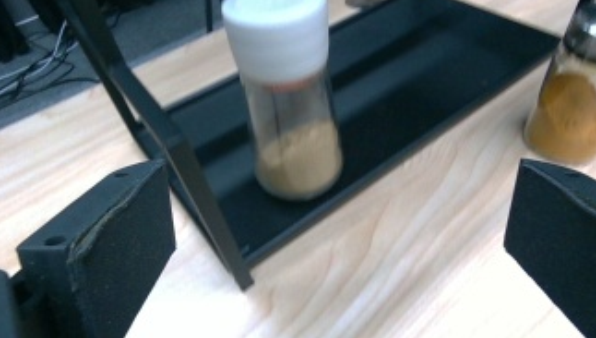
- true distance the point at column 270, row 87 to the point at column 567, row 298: 18 cm.
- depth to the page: Not in frame.
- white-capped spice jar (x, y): column 283, row 85
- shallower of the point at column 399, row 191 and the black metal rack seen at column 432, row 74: The point at column 399, row 191.
